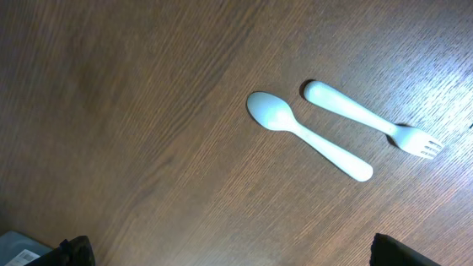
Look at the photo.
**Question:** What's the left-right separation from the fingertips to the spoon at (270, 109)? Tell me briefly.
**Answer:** Probably 4.5 cm right.

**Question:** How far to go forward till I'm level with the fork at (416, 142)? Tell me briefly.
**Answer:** Approximately 18.6 cm.

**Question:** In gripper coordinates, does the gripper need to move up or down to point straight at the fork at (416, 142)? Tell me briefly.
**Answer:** Move the gripper down.

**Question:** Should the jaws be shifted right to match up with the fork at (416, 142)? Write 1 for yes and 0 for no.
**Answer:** 1

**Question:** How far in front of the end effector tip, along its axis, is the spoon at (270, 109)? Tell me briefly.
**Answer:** 20.3 cm in the pointing direction.

